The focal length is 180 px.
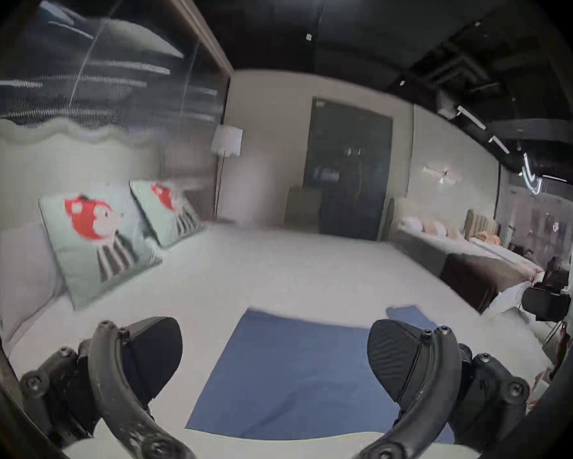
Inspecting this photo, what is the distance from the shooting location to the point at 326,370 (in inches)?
12.40

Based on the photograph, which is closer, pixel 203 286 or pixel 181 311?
pixel 181 311

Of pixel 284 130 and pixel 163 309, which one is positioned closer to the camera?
pixel 163 309

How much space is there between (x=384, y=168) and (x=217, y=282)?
10.337 ft

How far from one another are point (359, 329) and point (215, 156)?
2.839m

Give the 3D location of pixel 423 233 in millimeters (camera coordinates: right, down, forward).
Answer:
(2107, 43, 2335)

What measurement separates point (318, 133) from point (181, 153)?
2.002 meters

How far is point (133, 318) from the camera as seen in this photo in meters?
0.332

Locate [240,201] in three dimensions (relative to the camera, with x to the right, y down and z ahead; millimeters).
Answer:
(-718, -448, 2826)

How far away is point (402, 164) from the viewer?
2742mm

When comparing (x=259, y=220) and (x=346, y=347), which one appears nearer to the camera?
(x=346, y=347)

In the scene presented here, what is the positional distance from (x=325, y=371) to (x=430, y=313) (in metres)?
0.507

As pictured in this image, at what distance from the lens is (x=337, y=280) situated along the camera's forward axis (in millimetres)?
731

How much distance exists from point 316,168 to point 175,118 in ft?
6.857

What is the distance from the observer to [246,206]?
112.23 inches

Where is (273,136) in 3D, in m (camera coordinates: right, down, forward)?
(-0.183, -1.436, 2.631)

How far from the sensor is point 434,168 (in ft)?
8.922

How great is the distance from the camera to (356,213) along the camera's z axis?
297.2cm

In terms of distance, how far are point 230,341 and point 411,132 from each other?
387.8cm

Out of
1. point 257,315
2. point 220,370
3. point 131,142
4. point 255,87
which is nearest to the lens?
point 220,370

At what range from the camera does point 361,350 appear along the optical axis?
0.371 m

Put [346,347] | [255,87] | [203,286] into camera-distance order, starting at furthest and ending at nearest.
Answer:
[255,87] > [203,286] > [346,347]

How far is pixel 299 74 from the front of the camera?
92.82 inches
